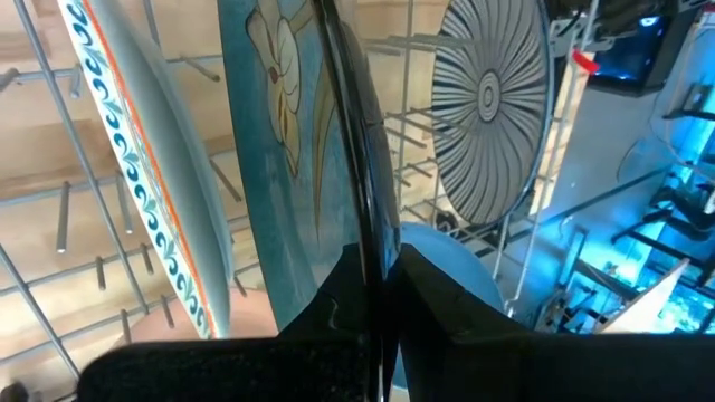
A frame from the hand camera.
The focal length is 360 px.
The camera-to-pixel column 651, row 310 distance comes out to 114 in.
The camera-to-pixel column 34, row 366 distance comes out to 13 in.
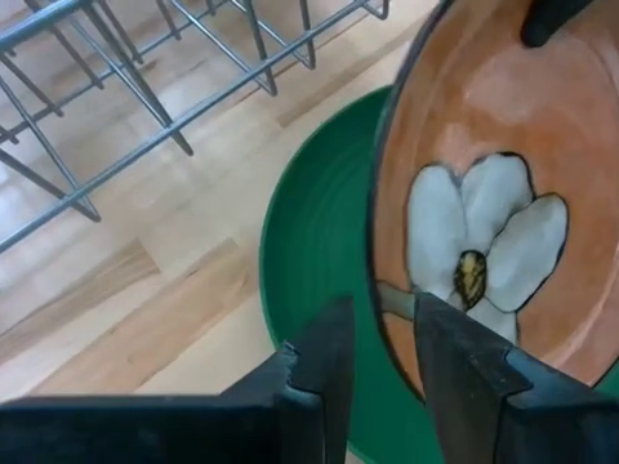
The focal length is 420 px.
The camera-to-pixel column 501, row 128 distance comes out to 7 in.
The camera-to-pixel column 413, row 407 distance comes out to 9 in.
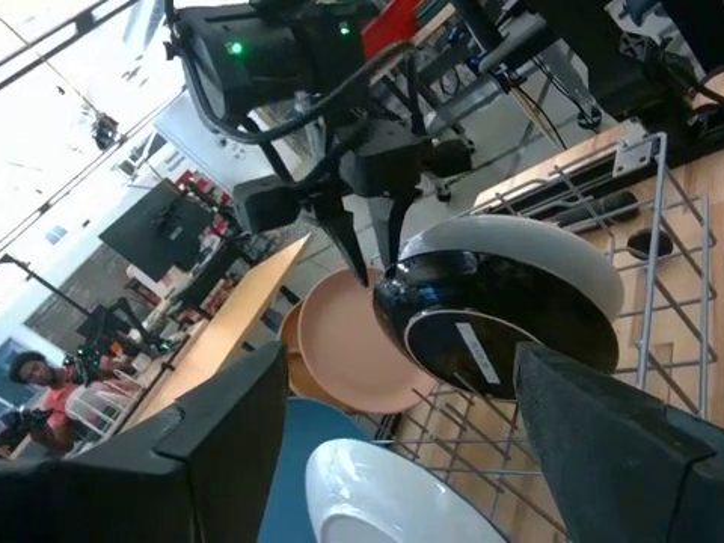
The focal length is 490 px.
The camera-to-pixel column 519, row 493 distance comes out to 18 in.
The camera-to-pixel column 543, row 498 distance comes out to 18 in.
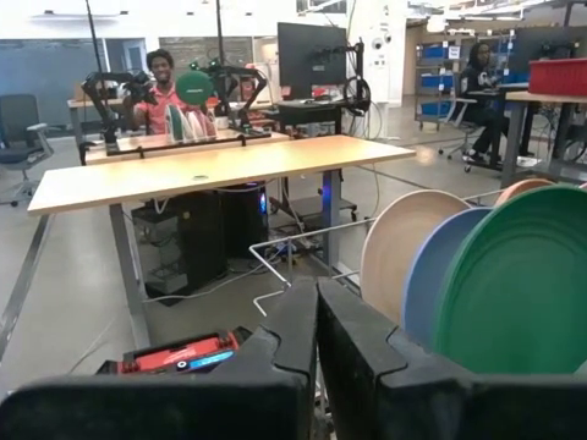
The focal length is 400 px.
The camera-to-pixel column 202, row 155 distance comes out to 84 in.
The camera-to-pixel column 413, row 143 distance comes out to 198 in.
